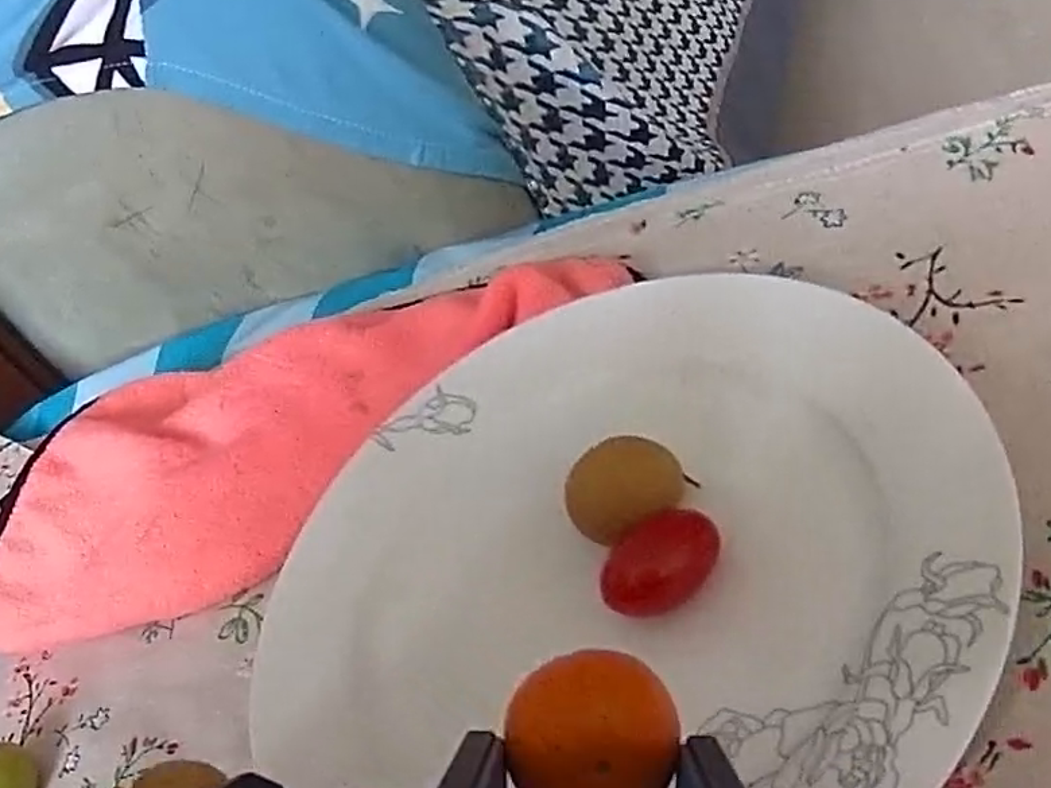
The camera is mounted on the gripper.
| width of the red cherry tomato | 0.022 meters. |
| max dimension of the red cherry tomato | 0.032 meters. |
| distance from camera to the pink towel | 0.342 meters. |
